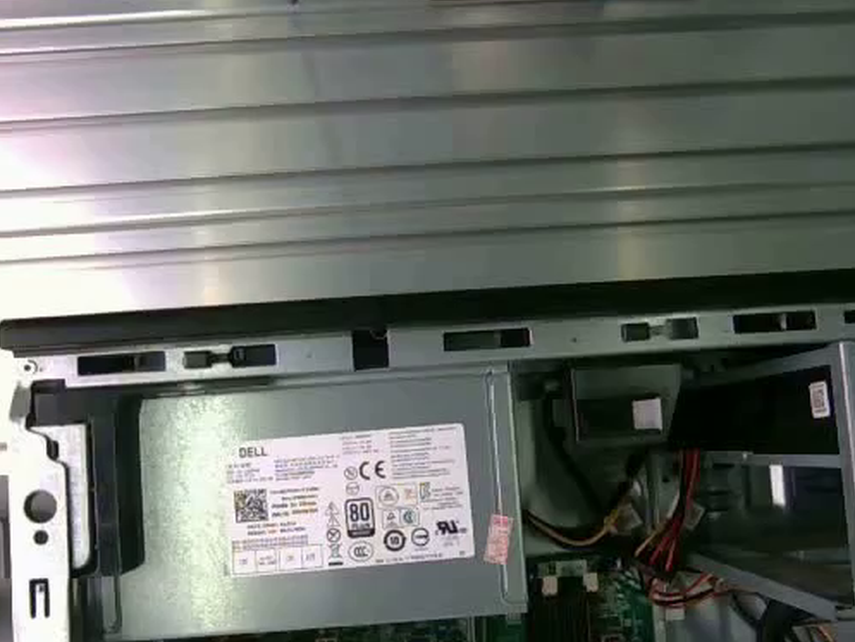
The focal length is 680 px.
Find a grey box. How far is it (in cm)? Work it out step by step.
Position in the image: (184, 592)
Endpoints: (143, 516), (517, 488)
Size in pixels = √((517 - 143)² + (516 - 488)²) = 375 px
True size ≈ 11.8 cm
Depth = focal length × true size / size in pixels = 680 × 11.8 / 375 = 21.4 cm
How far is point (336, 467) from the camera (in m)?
0.216
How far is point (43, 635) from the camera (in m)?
0.197
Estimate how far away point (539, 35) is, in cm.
38.9
